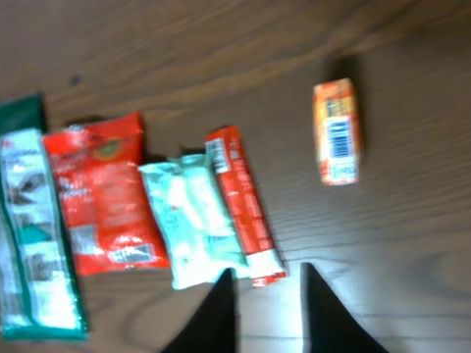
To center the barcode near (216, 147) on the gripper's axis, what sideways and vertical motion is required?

To line the gripper up with the barcode near (216, 147) in its own frame, it should move 4.5 cm to the left and 3.2 cm down.

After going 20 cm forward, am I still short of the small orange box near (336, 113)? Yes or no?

no

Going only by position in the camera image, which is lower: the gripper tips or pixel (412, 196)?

In the camera image, the gripper tips appear lower than pixel (412, 196).

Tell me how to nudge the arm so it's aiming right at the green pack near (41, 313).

You'd go 27.4 cm to the left and 24.7 cm down.

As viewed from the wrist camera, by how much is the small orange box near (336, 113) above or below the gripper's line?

Estimate: 1.7 cm up.

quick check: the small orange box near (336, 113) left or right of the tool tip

That's right.

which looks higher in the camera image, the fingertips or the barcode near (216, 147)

In the camera image, the barcode near (216, 147) appears higher than the fingertips.

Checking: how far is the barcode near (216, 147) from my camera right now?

It's roughly 30.6 cm from the lens.

